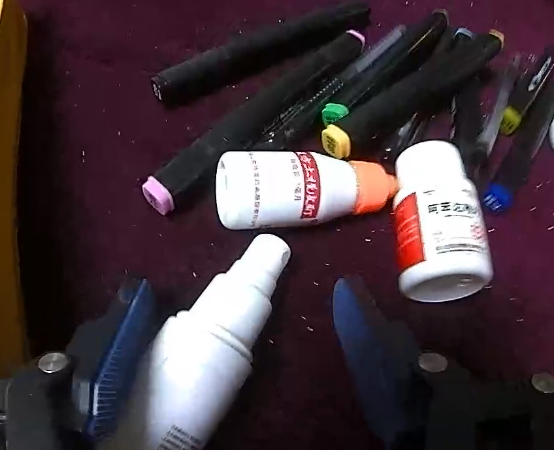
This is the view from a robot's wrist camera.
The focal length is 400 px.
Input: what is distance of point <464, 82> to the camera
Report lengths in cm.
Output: 19.4 cm
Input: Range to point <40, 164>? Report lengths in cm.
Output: 15.2 cm
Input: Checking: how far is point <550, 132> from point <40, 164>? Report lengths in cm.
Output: 27.7 cm
